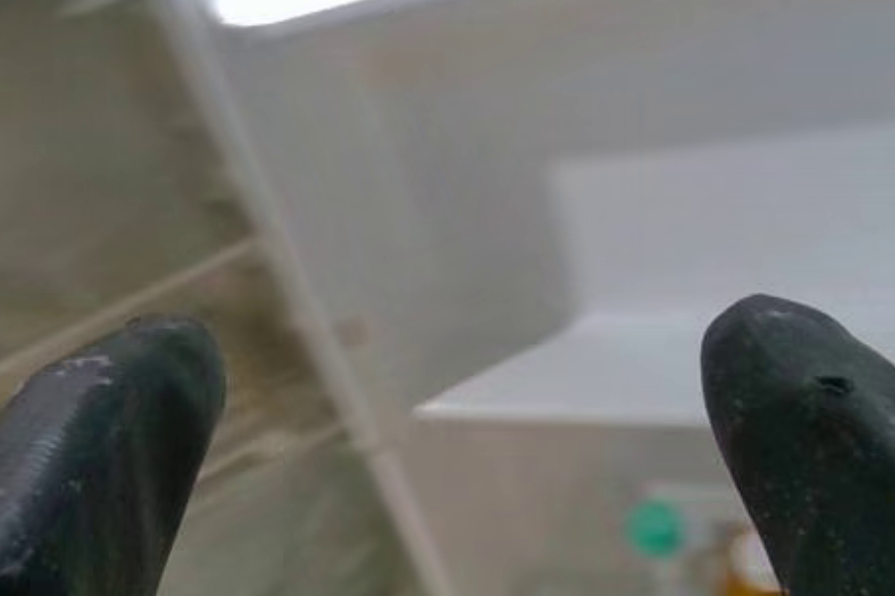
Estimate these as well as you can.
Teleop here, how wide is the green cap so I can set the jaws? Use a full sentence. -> The breadth of the green cap is about 3.0 cm.
